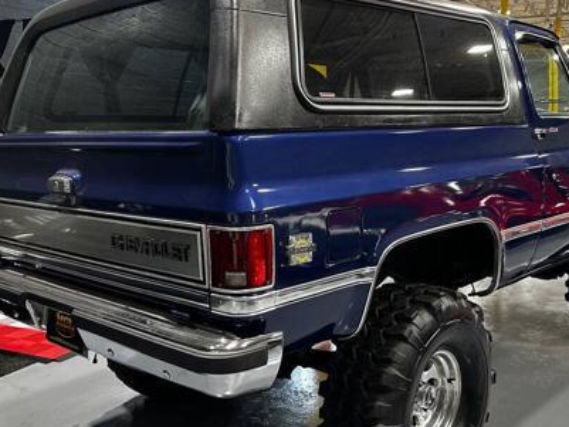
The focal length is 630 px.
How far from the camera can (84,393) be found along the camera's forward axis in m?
3.81

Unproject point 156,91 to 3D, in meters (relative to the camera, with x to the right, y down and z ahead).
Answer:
(-0.46, -0.44, 2.36)

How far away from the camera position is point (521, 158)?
2.96 m

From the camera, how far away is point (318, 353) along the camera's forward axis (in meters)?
2.56

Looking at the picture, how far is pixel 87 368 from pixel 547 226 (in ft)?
9.79

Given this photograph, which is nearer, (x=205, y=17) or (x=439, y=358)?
(x=205, y=17)

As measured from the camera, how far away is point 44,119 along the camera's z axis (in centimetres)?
287

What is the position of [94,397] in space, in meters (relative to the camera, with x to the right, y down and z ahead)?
(-1.10, 1.07, 3.75)

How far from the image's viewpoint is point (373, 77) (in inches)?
96.7

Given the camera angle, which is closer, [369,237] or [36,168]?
[369,237]

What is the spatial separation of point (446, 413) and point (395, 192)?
1.08 metres

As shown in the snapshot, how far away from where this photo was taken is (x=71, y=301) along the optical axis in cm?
240

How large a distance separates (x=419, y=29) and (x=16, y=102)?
6.08 feet

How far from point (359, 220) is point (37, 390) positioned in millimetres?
2672

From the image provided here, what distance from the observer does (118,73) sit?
257cm

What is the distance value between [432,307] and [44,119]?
185cm

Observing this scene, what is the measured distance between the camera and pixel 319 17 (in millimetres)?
2290

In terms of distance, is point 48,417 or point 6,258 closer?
point 6,258

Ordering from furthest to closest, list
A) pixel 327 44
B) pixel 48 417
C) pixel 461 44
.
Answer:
pixel 48 417
pixel 461 44
pixel 327 44

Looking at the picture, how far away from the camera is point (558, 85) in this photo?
351 cm

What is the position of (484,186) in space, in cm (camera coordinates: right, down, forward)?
(87, -12, 268)

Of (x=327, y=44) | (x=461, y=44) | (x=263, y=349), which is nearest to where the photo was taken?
(x=263, y=349)

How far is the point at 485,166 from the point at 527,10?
24298mm
